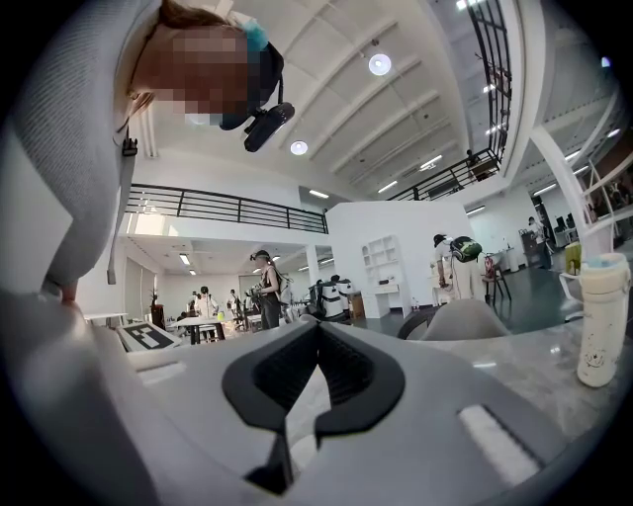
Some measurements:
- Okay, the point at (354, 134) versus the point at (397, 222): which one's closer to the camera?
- the point at (397, 222)
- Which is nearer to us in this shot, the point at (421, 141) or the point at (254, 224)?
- the point at (254, 224)
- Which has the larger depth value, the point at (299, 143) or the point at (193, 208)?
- the point at (299, 143)
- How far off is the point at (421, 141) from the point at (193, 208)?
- 866 centimetres
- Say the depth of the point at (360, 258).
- 416 centimetres
